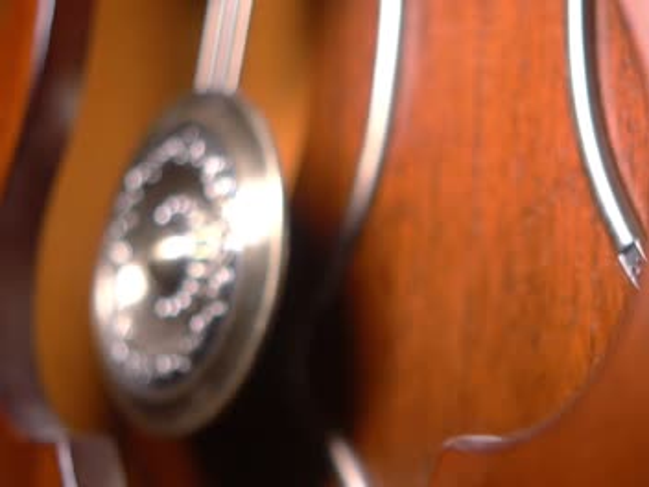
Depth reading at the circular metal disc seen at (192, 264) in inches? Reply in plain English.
The range from the camera to the circular metal disc seen at (192, 264) is 12.8in.
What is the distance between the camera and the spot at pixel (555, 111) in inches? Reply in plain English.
The depth at the spot at pixel (555, 111) is 11.6in.
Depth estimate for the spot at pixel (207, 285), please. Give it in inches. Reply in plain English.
Relative to the camera, the spot at pixel (207, 285) sits at a depth of 12.6in.
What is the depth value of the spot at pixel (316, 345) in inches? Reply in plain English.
The distance from the camera to the spot at pixel (316, 345) is 13.2in.
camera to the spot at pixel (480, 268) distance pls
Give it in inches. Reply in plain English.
The range from the camera to the spot at pixel (480, 268) is 12.2in.
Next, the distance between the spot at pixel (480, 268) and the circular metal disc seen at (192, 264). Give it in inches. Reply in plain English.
A straight line from the spot at pixel (480, 268) to the circular metal disc seen at (192, 264) would be 2.5in long.
